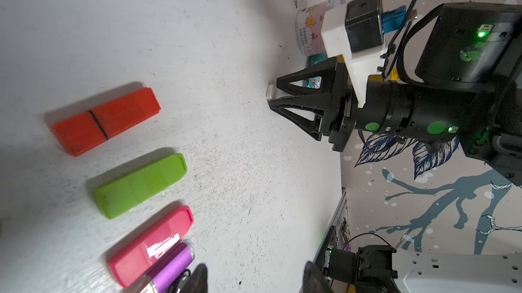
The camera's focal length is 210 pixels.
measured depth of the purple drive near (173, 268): 148mm
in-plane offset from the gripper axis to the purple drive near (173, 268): Left by 58mm, down by 48mm
